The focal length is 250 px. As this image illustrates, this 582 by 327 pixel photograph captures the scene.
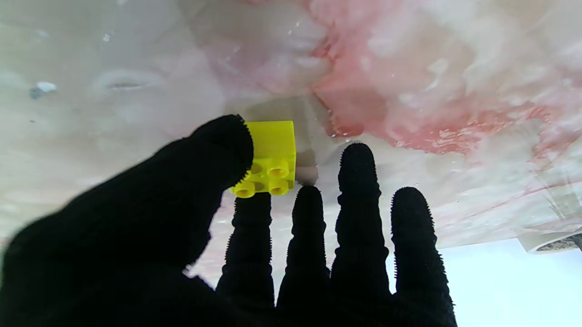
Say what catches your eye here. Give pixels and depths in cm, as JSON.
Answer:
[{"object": "yellow brick", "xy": [271, 154], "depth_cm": 10.9}]

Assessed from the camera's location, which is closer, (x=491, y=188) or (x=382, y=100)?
(x=382, y=100)

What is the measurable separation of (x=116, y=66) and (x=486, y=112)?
6.51 inches

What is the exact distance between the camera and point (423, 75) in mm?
102

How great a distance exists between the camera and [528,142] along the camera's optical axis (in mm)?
154

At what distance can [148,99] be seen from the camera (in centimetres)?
9.9

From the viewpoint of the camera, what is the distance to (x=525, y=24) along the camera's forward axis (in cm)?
8.7

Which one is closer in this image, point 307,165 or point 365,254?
point 365,254

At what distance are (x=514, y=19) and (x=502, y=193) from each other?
187 mm

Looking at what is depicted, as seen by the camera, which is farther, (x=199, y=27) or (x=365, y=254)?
(x=365, y=254)

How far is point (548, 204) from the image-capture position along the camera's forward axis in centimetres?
26.0

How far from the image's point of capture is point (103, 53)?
0.08 meters

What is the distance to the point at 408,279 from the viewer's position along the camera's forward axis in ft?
0.36

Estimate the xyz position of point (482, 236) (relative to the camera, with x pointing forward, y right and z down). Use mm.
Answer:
(349, 266, 98)

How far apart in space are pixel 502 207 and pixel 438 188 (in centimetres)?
11.7

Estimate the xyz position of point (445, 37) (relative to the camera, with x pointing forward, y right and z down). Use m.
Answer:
(0.089, 0.055, -0.047)

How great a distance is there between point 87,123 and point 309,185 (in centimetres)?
12.3

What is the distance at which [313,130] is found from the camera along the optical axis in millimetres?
125
